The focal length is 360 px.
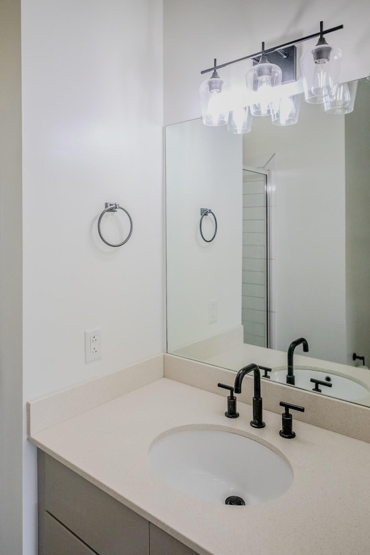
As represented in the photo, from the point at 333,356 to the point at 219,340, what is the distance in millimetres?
489

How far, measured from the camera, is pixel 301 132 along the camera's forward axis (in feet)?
4.11

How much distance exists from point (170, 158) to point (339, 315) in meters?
1.00

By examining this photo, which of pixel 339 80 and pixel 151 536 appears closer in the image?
pixel 151 536

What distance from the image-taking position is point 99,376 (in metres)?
1.38

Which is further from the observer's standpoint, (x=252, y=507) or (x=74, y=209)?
(x=74, y=209)

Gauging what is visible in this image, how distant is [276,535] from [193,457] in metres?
0.51

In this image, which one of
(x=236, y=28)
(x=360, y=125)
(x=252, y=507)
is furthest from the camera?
(x=236, y=28)

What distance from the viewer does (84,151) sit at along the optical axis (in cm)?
130

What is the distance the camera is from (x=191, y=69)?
4.98ft

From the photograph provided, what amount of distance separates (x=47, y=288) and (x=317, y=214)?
961 millimetres

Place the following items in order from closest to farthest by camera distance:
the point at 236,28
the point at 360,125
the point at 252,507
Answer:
the point at 252,507, the point at 360,125, the point at 236,28

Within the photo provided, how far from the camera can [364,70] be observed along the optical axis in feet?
3.60

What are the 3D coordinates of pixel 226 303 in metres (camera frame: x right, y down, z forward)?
(0.18, 0.12, 1.55)

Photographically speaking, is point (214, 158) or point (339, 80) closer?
point (339, 80)

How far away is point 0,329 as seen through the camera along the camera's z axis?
1.22m

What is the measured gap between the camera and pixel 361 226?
1145 millimetres

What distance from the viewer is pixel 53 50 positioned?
1186 mm

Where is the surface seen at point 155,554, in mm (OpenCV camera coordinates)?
(-71, 672, 863)

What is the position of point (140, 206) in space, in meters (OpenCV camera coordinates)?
(-0.19, -0.31, 1.54)

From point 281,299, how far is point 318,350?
8.8 inches

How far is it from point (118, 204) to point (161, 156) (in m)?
0.37

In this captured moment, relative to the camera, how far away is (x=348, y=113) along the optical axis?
1.15 meters
